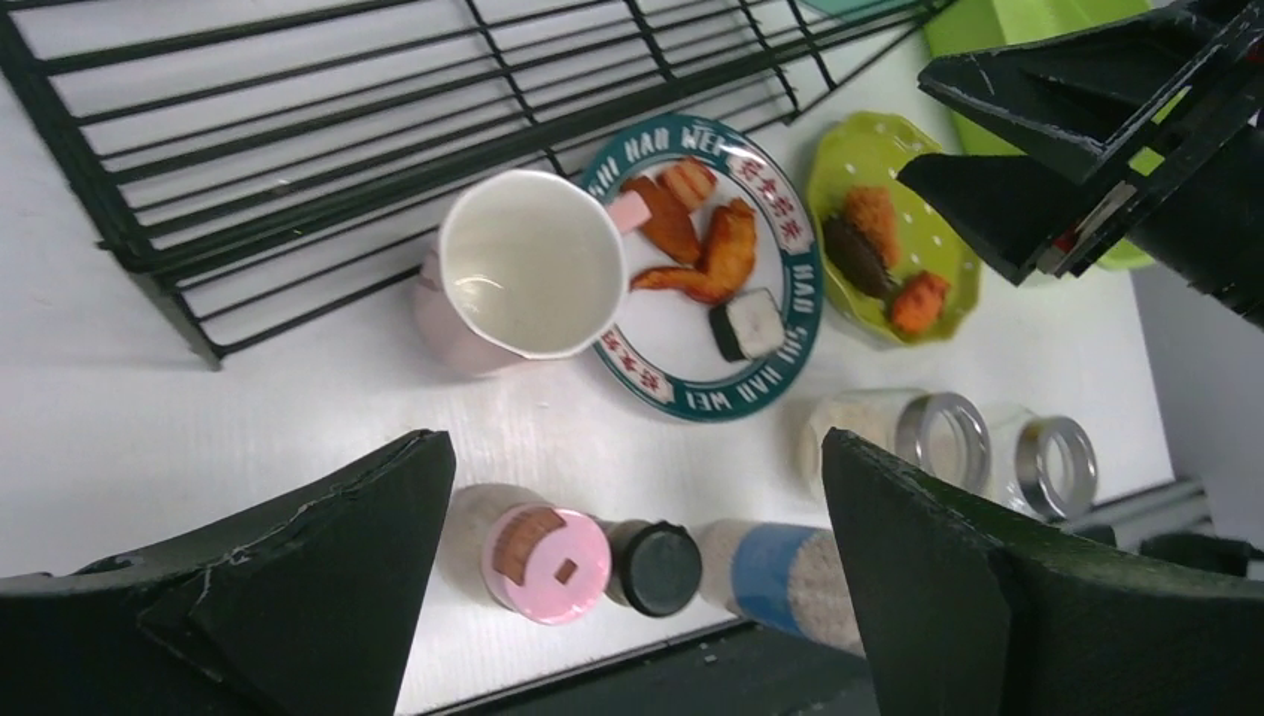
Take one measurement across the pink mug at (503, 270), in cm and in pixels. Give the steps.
Actual size: about 8.3 cm
Edge pixels: (429, 251), (621, 302)
Apparent size = sqrt((621 - 429)^2 + (302 - 251)^2) = 199 px
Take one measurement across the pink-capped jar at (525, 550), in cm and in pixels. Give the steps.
Actual size: about 4.5 cm
Edge pixels: (502, 605), (547, 501)
Apparent size = sqrt((547 - 502)^2 + (605 - 501)^2) = 113 px
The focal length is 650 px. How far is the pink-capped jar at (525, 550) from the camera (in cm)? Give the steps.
Depth = focal length * actual size / apparent size = 650 * 4.5 / 113 = 25.9 cm
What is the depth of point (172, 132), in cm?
31.4
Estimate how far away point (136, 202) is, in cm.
30.3
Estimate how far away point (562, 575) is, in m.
0.261
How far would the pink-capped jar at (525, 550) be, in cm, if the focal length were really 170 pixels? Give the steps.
Depth = focal length * actual size / apparent size = 170 * 4.5 / 113 = 6.8 cm
